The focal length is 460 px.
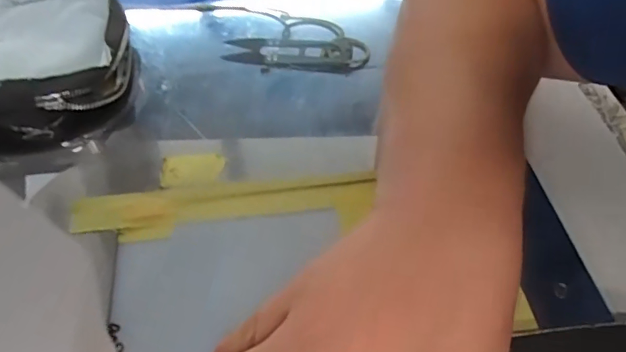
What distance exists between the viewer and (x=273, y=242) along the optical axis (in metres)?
0.276

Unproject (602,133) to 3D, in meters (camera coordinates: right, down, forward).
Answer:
(0.227, -0.033, 0.363)

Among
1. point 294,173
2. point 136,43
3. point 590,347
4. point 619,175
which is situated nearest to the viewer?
point 590,347

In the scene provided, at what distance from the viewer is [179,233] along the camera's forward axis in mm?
279

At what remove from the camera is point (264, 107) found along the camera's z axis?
0.346m

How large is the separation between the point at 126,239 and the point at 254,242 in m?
0.076

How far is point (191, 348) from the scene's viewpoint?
24.0 cm

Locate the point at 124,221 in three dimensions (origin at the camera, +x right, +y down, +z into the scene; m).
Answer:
(-0.115, 0.028, 0.282)

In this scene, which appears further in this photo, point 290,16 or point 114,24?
point 290,16

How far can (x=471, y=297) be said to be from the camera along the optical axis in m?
0.178

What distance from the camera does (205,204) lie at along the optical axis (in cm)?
29.1

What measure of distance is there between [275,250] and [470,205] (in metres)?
0.122

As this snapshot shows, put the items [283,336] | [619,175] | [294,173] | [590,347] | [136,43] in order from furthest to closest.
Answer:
[136,43] > [619,175] > [294,173] > [590,347] > [283,336]

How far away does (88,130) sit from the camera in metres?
0.343

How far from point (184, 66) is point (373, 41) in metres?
0.157

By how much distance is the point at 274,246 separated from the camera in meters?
0.274

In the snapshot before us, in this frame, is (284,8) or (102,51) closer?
(102,51)

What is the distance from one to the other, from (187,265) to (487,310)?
16.5cm

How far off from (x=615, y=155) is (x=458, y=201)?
224 millimetres

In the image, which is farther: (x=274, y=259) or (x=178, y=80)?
(x=178, y=80)

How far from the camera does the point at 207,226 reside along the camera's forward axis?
282mm

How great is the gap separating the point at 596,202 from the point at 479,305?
206 millimetres

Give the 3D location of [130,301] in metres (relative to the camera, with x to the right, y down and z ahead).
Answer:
(-0.101, 0.069, 0.256)
